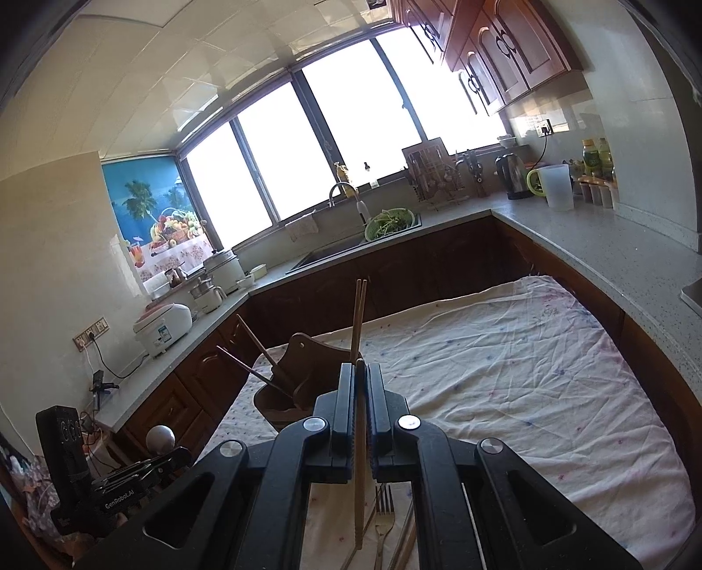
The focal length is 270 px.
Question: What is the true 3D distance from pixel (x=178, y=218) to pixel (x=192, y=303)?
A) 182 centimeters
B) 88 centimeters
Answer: B)

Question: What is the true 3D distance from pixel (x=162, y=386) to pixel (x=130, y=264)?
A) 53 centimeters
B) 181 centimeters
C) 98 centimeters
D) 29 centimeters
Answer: C)

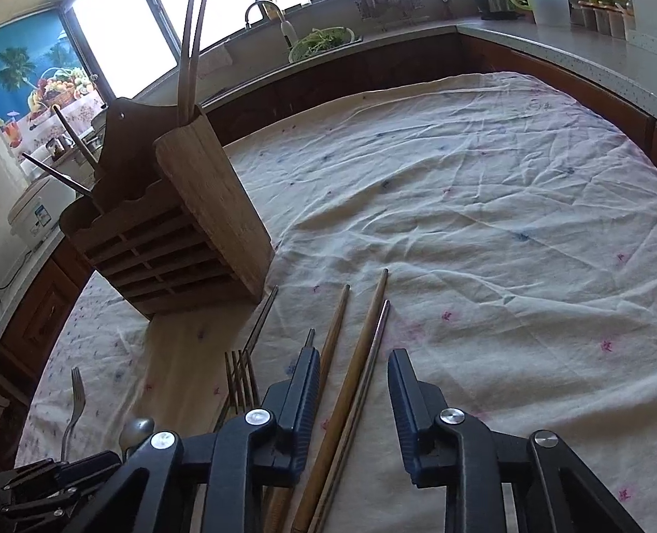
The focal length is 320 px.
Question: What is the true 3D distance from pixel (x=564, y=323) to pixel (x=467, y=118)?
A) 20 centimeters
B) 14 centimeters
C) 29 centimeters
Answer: C)

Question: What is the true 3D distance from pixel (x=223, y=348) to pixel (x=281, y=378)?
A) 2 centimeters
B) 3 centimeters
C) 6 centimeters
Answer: C)

